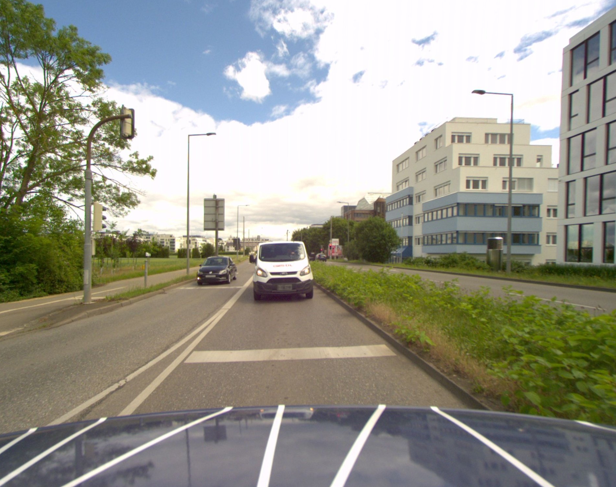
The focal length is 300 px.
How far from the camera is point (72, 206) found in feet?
54.8

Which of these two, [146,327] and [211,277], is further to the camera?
[211,277]

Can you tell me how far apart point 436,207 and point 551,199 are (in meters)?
14.1

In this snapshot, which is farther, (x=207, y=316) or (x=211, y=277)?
(x=211, y=277)

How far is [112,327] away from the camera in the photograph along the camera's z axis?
257 inches

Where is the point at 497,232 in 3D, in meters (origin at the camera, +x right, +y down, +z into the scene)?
(25.28, -1.28, 42.72)

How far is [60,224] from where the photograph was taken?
49.6 feet

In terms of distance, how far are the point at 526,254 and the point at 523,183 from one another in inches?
374

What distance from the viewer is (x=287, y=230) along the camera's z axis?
61.8 m

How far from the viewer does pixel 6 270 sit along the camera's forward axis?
10.5m

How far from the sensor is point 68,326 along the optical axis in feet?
21.0

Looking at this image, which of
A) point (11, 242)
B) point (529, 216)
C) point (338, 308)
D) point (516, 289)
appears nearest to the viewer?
point (338, 308)

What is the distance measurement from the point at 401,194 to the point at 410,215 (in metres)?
5.22

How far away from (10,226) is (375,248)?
3325cm

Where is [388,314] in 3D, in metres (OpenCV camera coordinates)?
(1.73, 1.56, 6.63)

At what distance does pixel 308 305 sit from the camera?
9310mm

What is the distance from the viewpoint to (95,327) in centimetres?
657

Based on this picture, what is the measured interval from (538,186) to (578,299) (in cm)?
4061

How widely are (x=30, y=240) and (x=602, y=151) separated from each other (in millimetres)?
35172

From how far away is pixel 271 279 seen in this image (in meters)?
9.03

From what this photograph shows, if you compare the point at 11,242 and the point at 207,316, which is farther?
the point at 11,242

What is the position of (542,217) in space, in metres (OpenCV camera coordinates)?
(30.54, -3.24, 42.31)

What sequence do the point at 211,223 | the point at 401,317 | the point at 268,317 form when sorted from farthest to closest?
the point at 211,223, the point at 268,317, the point at 401,317
